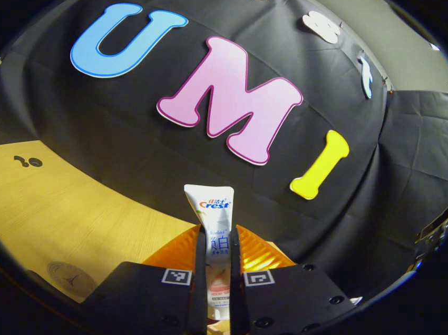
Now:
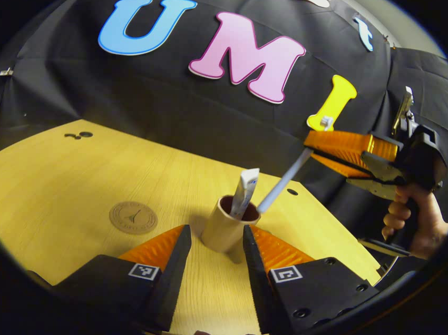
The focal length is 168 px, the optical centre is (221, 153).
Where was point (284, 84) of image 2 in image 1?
[271, 141]
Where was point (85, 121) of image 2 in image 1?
[41, 144]
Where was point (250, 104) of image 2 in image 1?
[226, 164]
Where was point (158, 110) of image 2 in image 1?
[115, 153]
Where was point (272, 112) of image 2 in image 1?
[251, 175]
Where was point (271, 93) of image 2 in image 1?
[253, 152]
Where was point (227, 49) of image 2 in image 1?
[210, 87]
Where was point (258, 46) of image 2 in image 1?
[248, 87]
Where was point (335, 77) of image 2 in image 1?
[330, 133]
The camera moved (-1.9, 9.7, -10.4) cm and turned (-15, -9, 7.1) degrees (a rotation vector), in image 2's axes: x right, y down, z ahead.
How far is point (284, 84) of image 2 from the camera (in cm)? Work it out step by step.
In image 1: (271, 141)
Lens distortion: too large to triangulate
Estimated depth ≈ 54.6 cm
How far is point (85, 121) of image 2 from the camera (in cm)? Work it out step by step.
In image 1: (41, 144)
Lens distortion: too large to triangulate
Estimated depth ≈ 55.3 cm
